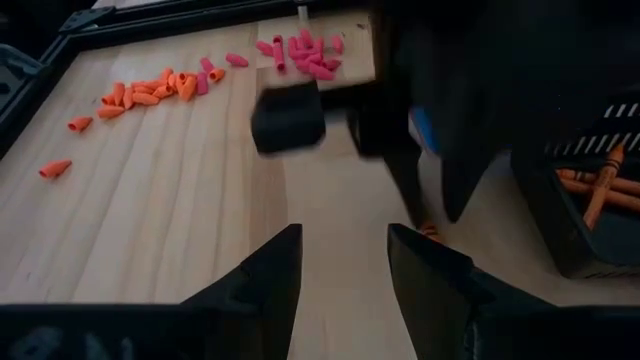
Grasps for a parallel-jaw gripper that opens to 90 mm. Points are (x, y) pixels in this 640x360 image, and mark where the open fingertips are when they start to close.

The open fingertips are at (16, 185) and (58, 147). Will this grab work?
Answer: No

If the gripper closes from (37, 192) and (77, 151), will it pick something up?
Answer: Yes

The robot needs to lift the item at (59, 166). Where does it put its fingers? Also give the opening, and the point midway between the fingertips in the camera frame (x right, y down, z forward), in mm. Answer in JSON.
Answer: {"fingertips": [[45, 159], [70, 184]], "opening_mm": 54, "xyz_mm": [-234, -10, 283]}

